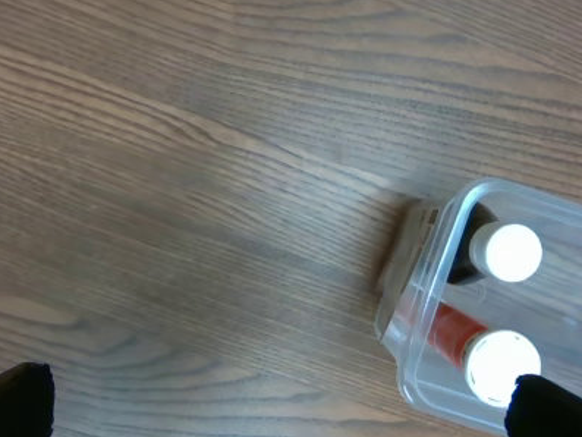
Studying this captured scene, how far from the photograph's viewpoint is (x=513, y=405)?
96 mm

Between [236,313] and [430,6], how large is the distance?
10.33 inches

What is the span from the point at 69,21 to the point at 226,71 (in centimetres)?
11.1

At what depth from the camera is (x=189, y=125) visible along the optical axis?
331 millimetres

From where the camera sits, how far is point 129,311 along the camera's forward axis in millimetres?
332

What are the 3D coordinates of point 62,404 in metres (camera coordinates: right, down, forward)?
(-0.161, 0.131, 0.329)

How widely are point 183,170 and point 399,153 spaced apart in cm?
15.5

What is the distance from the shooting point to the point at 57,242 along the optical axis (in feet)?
1.063

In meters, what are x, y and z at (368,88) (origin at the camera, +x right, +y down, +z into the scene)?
(0.056, -0.093, 0.345)

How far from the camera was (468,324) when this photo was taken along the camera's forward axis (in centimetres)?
24.3

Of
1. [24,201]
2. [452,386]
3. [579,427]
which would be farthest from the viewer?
[24,201]

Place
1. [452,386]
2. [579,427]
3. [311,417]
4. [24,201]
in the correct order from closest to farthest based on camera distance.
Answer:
1. [579,427]
2. [452,386]
3. [24,201]
4. [311,417]

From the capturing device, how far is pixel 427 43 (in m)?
0.349

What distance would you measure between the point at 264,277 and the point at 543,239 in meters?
0.214

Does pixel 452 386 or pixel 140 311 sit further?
pixel 140 311

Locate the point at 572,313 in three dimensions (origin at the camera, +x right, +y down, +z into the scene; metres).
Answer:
(0.218, 0.073, 0.371)

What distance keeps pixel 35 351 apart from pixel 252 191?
18.8cm

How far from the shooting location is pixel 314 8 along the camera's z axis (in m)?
0.338

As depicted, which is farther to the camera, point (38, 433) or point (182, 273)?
point (182, 273)

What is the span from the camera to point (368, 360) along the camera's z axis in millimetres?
353

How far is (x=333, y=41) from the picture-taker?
1.119ft

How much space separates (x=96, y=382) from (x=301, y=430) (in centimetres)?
15.2

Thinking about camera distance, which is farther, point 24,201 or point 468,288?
point 468,288
